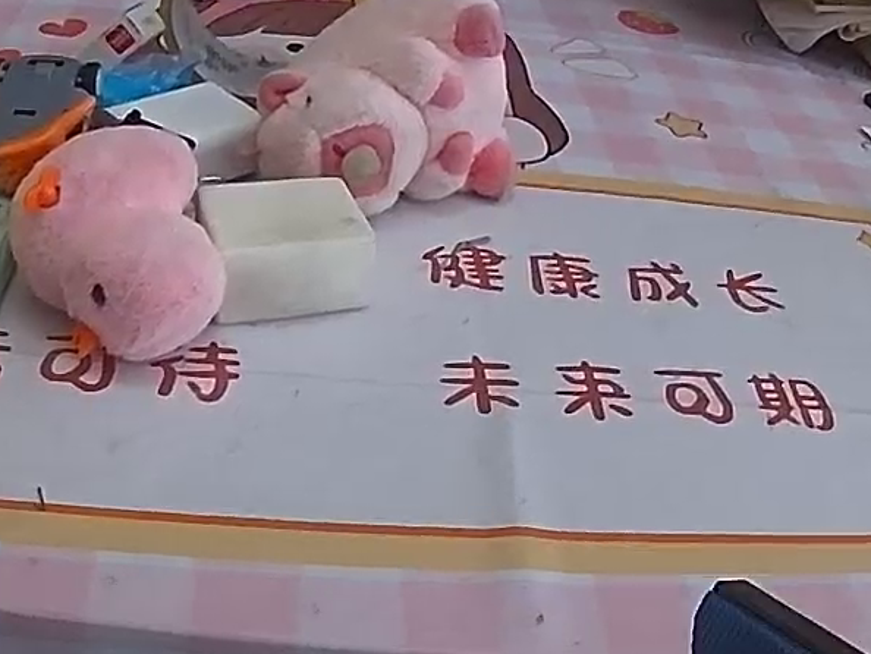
<question>If the robot visits the white rectangular block at column 296, row 239 first and then the pink plush toy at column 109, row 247, which way does it travel between them, left or right?</question>
<answer>Left</answer>
<question>If this photo were flipped top-to-bottom, would the white rectangular block at column 296, row 239 appear to the right or left of the pink plush toy?</question>
<answer>Right</answer>
